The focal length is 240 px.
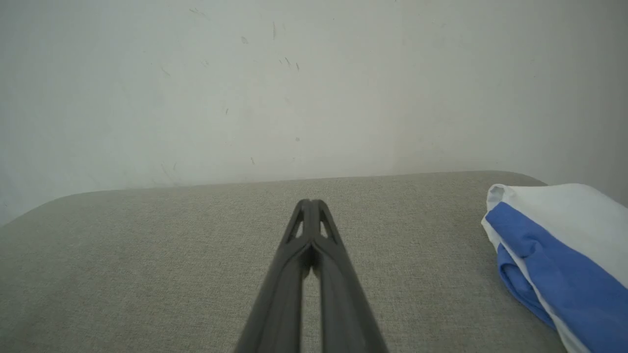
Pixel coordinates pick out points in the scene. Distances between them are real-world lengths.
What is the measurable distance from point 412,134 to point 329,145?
181 mm

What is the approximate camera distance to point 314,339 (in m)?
0.190

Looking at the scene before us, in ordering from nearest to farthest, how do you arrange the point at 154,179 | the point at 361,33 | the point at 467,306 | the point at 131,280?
the point at 467,306 → the point at 131,280 → the point at 361,33 → the point at 154,179

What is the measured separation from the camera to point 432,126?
1.669ft

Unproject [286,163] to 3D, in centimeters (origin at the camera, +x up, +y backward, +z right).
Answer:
(2.8, -59.3, -6.5)

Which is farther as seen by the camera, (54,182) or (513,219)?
(54,182)

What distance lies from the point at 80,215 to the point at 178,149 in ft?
0.819

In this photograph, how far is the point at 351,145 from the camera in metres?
0.550

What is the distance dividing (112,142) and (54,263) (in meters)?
0.436

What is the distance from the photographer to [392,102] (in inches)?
19.58

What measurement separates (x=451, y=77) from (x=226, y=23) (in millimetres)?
454

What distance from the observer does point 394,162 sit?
0.554 metres

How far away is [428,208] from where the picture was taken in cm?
32.4

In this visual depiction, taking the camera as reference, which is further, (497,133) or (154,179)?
(154,179)

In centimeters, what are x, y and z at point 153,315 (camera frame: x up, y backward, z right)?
(-13.2, -22.1, -14.9)

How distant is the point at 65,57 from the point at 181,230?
0.589m

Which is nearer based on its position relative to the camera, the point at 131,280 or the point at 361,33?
the point at 131,280

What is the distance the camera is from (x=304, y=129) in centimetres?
54.7

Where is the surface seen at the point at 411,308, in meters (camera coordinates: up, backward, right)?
(-0.113, -0.203, 0.083)

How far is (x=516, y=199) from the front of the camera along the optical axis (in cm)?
22.6

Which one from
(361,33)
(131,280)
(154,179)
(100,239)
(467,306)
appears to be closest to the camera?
(467,306)

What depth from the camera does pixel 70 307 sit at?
0.239m

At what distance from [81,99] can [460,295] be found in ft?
2.843
